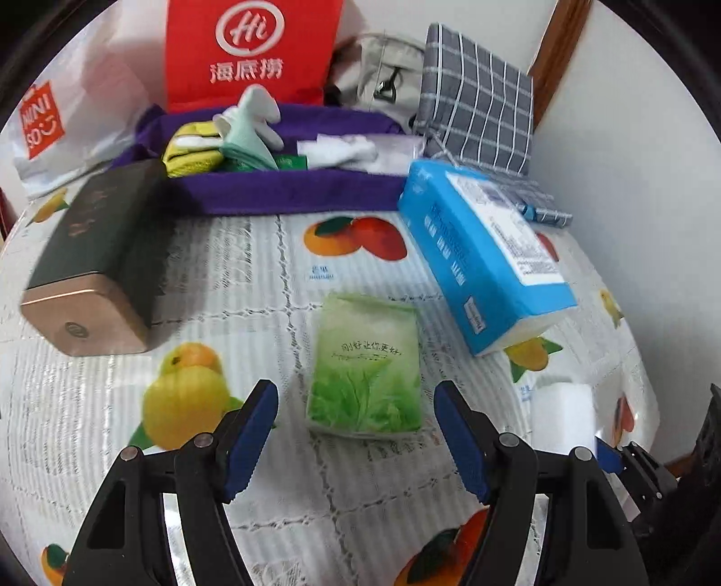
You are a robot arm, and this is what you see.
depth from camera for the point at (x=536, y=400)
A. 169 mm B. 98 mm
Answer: A
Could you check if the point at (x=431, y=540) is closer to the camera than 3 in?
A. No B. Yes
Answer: A
